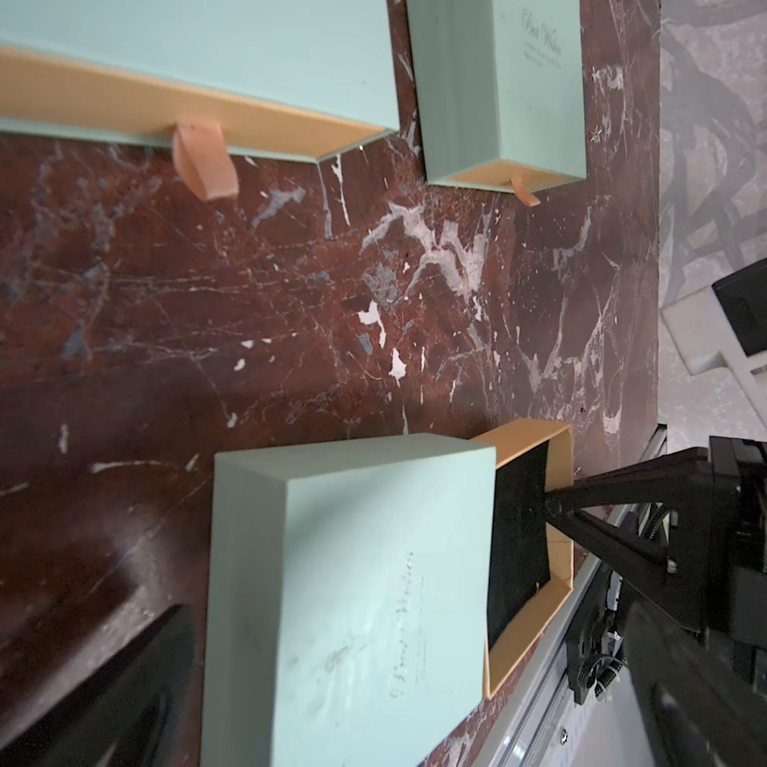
- fingertip plane to the box seen at (495,52): 120 mm
- required fingertip move to reach the marble seen at (61,328): left: 74 mm, then up: 57 mm, then forward: 24 mm
- EE-frame vertical error the box seen at (495,52): up: 117 mm
- L/R offset from the gripper to the box seen at (495,52): right: 30 mm
